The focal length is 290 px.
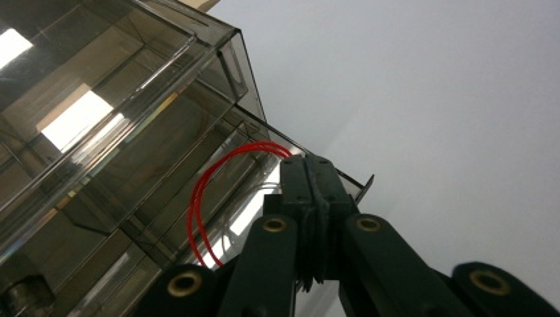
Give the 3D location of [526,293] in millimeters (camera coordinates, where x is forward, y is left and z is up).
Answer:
(53, -46, -25)

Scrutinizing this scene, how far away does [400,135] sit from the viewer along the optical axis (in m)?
0.20

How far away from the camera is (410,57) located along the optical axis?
0.22 meters

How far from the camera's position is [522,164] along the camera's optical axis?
176 millimetres

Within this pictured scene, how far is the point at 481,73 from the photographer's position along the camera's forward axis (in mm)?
209

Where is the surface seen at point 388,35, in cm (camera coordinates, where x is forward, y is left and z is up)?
(23.7, -9.0, 10.3)

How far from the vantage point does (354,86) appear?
0.22 metres

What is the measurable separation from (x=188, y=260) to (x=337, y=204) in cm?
11.1

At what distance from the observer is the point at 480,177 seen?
17.6 cm

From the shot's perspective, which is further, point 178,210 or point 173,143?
point 178,210

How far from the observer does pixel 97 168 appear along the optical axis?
81 millimetres

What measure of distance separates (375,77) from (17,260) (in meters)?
0.22

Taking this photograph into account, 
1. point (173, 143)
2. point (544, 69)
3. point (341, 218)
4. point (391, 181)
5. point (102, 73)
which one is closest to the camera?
point (341, 218)

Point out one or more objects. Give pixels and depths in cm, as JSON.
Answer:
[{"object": "drawer", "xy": [198, 99], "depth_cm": 11.7}]

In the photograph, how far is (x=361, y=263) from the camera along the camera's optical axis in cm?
6.2

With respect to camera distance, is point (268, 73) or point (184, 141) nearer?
point (184, 141)

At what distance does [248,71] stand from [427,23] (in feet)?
0.65

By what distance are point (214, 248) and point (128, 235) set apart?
0.195 feet
